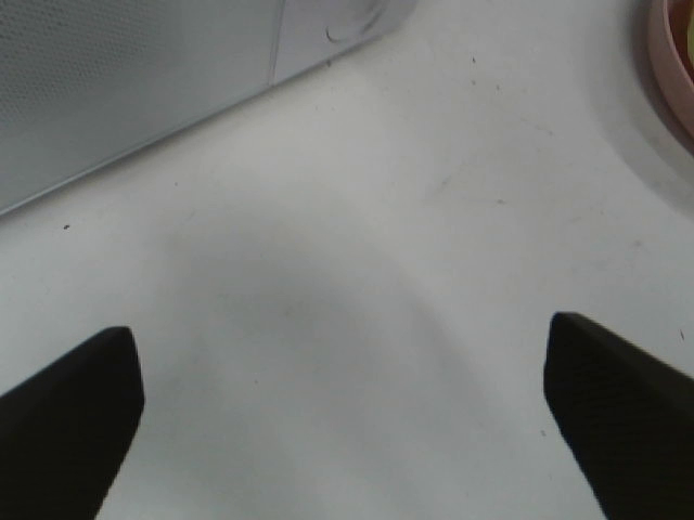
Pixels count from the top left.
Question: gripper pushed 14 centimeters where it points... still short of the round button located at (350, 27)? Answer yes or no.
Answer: yes

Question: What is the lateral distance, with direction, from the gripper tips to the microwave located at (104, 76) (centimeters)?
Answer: 8.5 centimeters left, more or less.

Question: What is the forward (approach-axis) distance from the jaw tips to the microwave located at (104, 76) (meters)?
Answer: 0.102 meters along the approach axis.

